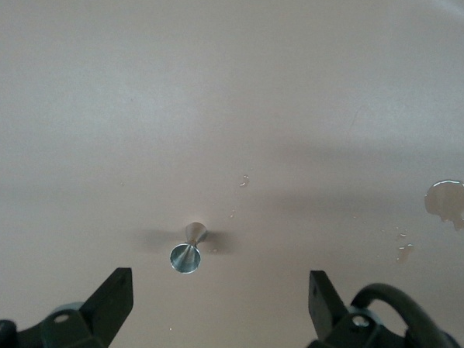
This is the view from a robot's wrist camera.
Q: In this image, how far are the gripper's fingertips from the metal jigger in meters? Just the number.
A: 0.330
